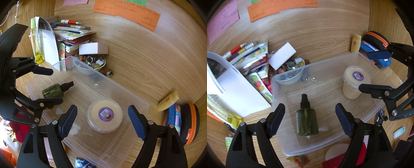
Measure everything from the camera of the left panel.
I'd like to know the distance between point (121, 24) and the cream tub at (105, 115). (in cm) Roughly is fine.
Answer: 25
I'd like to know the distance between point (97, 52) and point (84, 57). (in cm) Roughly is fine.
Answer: 5
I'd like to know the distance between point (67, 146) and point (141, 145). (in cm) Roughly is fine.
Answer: 20
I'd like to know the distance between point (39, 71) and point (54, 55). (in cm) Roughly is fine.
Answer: 13
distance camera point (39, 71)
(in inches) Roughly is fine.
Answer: 5
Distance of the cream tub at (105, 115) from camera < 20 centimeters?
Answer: yes
